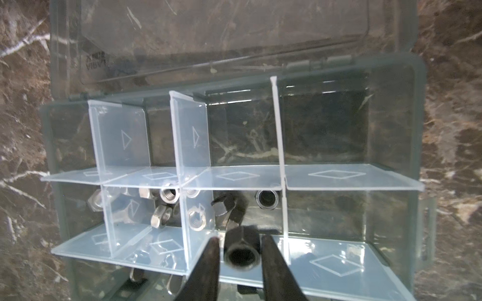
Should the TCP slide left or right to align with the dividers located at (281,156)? My answer: right.
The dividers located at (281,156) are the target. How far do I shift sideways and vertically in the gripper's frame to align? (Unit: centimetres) Go 2.4 centimeters right and 3.9 centimeters up.
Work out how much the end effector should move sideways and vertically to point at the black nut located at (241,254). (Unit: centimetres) 0.0 centimeters left and 0.6 centimeters down, roughly.
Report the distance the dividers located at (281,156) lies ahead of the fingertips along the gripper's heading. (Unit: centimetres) Looks like 2.7 centimeters.
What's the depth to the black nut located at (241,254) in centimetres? It's 9.7 centimeters away.
